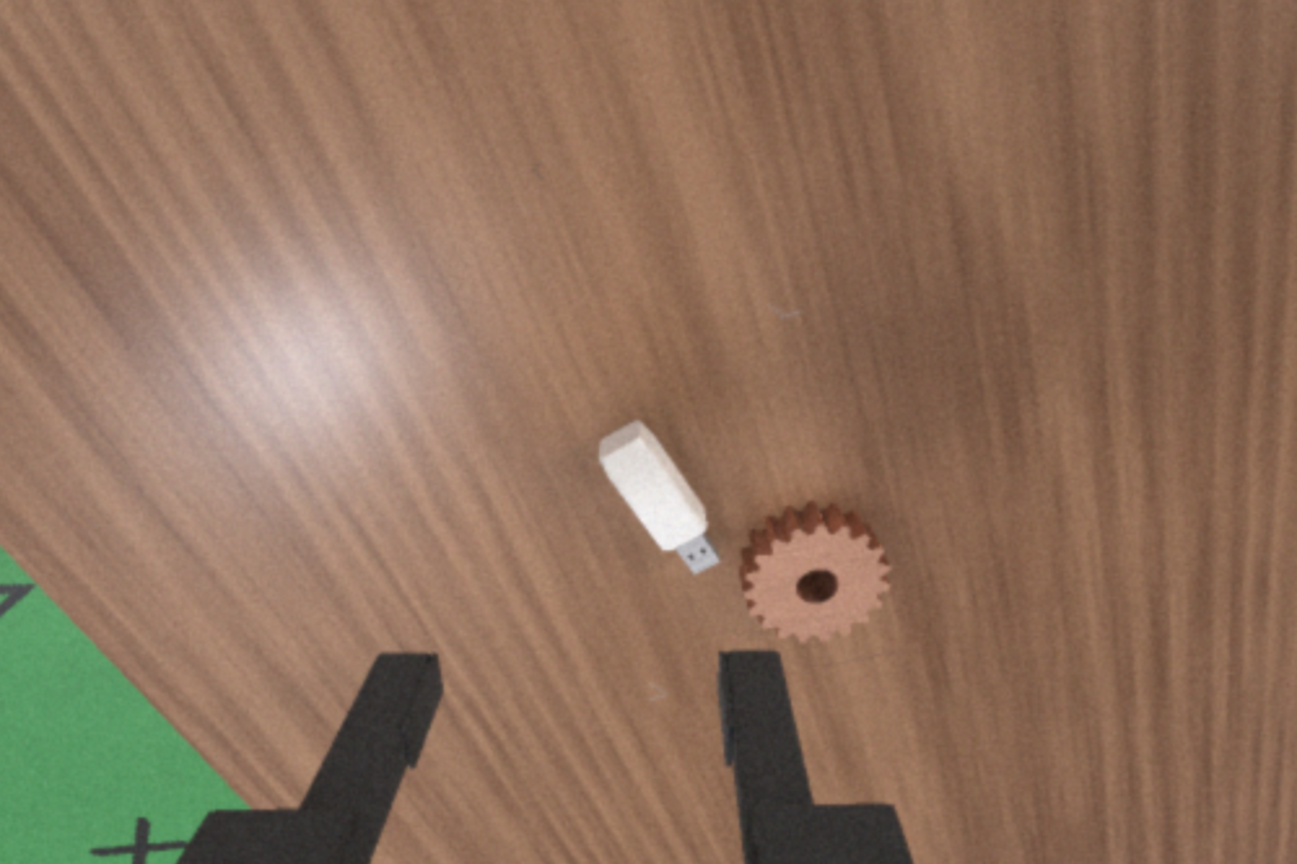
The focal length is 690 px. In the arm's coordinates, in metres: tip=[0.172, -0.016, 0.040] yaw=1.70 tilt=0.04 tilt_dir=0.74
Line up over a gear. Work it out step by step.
Gear: pixel (818, 592)
Where the gripper would land: (595, 514)
Error right in the image ≈ 0.063 m
Error up in the image ≈ -0.022 m
Image right, in the arm's axes = (cos(yaw), sin(yaw)) = (cos(1.70), sin(1.70)) = (-0.129, 0.992)
Image up, in the arm's axes = (-sin(yaw), cos(yaw)) = (-0.992, -0.129)
Move = error right * image right + error up * image up = 0.063 * (-0.129, 0.992) + (-0.022) * (-0.992, -0.129) = (0.014, 0.065) m
Target = tip + move = (0.172, -0.016) + (0.014, 0.065) = (0.186, 0.049) m
Distance to move = sqrt(0.014^2 + 0.065^2) = 0.066 m
Already lined up (within 0.02 m)? 0.066 >= 0.02, so no
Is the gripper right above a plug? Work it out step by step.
Plug: pixel (657, 494)
Where the gripper would land: (595, 514)
Error right in the image ≈ 0.017 m
Error up in the image ≈ 0.014 m
Image right, in the arm's axes = (cos(yaw), sin(yaw)) = (cos(1.70), sin(1.70)) = (-0.129, 0.992)
Image up, in the arm's axes = (-sin(yaw), cos(yaw)) = (-0.992, -0.129)
Move = error right * image right + error up * image up = 0.017 * (-0.129, 0.992) + 0.014 * (-0.992, -0.129) = (-0.016, 0.015) m
Target = tip + move = (0.172, -0.016) + (-0.016, 0.015) = (0.156, -0.001) m
Distance to move = sqrt((-0.016)^2 + 0.015^2) = 0.022 m
Lined up (within 0.02 m)? 0.022 >= 0.02, so no
